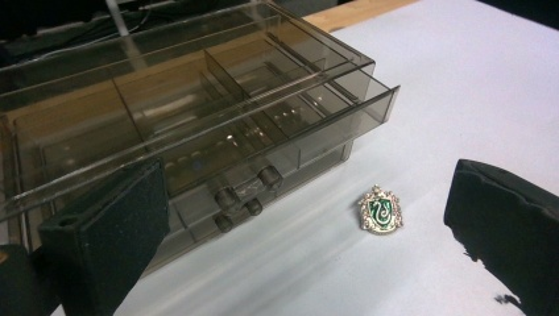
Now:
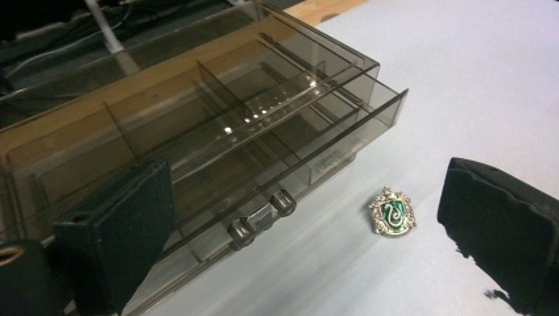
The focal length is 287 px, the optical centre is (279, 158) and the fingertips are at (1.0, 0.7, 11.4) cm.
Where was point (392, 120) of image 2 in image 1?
[383, 116]
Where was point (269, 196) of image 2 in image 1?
[257, 170]
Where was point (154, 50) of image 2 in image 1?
[165, 36]
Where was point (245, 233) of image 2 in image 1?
[232, 203]
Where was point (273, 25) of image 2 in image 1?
[279, 23]
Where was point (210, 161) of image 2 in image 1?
[200, 133]
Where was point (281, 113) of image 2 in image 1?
[272, 98]
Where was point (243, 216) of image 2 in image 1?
[230, 186]
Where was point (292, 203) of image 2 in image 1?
[279, 178]
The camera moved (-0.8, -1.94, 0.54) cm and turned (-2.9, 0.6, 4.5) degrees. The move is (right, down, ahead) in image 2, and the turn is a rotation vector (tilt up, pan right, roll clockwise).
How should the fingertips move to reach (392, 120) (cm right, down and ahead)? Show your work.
Match in image 1: (383, 116)
Lens distortion: small
With the camera's turn undone = (383, 116) rotated by (2.9, -0.6, -4.5) degrees = (376, 93)
Parallax in y = 93 − 120 = -27 px
Pixels from centre = 93 − 158 = -65 px
Depth = (focal length × move down − pixels from centre × move ahead) ÷ parallax = (287 × (-1.94) − (-65) × 0.54) ÷ (-27) = (-556.78 − (-35.1)) ÷ (-27) = -521.68 ÷ (-27) = 19.3 cm
Right of the camera = (x − centre x) × depth ÷ focal length = (392 − 279) × 19.3 ÷ 287 = 7.6 cm
Down from the camera = (y − centre y) × depth ÷ focal length = (120 − 158) × 19.3 ÷ 287 = -2.6 cm
Offset = (right, down, depth) − fingertips = (7.6, -2.6, 19.3) − (1.0, 0.7, 11.4) = (6.6, -3.3, 7.9) cm
Would the fingertips close on that exact spot? no
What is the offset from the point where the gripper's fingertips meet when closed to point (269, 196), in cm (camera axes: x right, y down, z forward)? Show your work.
Match in image 1: (257, 170)
Lens distortion: small
With the camera's turn undone = (257, 170) rotated by (2.9, -0.6, -4.5) degrees = (254, 157)
Parallax in y = 157 − 196 = -39 px
Pixels from centre = 157 − 158 = -1 px
Depth = (focal length × move down − pixels from centre × move ahead) ÷ parallax = (287 × (-1.94) − (-1) × 0.54) ÷ (-39) = (-556.78 − (-0.54)) ÷ (-39) = -556.24 ÷ (-39) = 14.3 cm
Right of the camera = (x − centre x) × depth ÷ focal length = (269 − 279) × 14.3 ÷ 287 = -0.5 cm
Down from the camera = (y − centre y) × depth ÷ focal length = (196 − 158) × 14.3 ÷ 287 = 1.9 cm
Offset = (right, down, depth) − fingertips = (-0.5, 1.9, 14.3) − (1.0, 0.7, 11.4) = (-1.5, 1.2, 2.9) cm
Would the fingertips close on that exact spot? no
